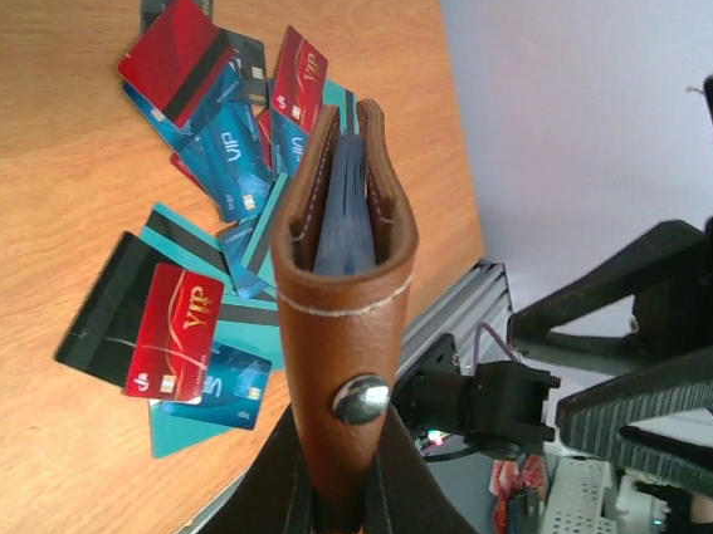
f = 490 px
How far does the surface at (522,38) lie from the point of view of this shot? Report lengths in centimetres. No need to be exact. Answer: 64
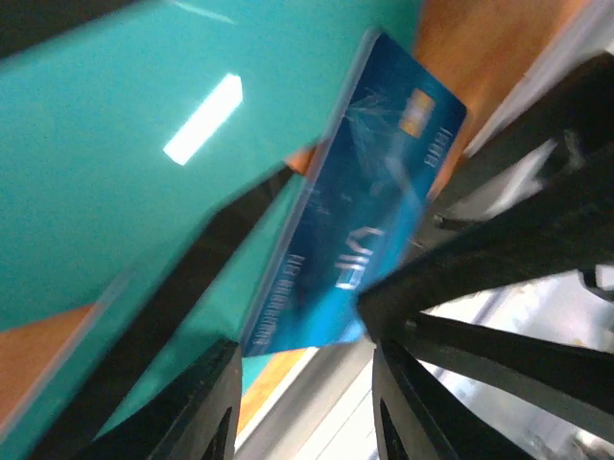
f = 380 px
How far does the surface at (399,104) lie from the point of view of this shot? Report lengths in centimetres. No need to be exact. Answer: 10
